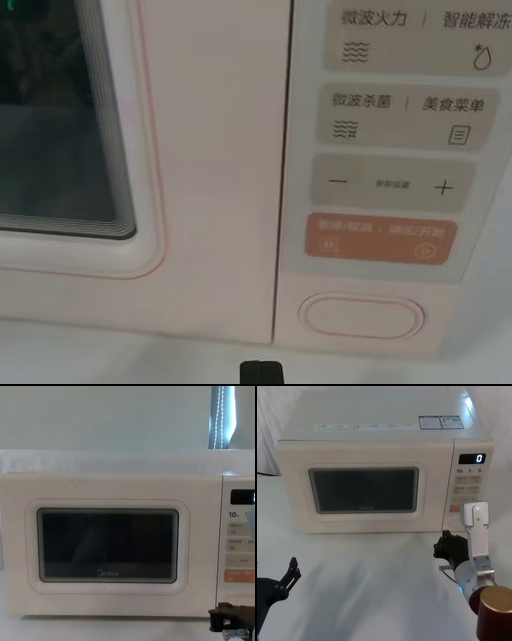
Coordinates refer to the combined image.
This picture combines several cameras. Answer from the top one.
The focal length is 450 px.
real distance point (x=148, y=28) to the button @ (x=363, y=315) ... 15 centimeters
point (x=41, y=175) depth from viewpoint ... 19 centimeters
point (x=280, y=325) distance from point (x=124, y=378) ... 9 centimeters
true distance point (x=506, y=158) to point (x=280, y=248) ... 9 centimeters
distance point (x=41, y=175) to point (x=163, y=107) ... 7 centimeters
